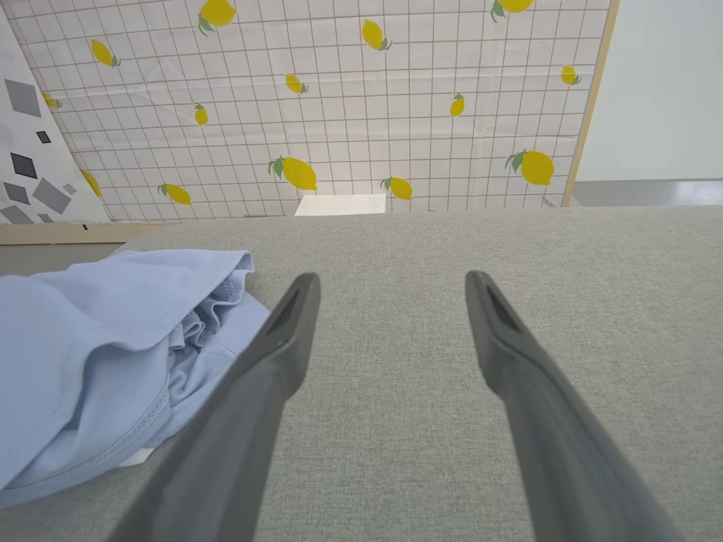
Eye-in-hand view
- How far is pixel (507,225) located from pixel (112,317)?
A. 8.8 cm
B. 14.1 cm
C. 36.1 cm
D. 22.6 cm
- C.
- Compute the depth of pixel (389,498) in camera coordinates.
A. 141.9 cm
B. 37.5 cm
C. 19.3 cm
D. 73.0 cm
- C.
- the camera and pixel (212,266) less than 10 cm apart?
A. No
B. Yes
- A.
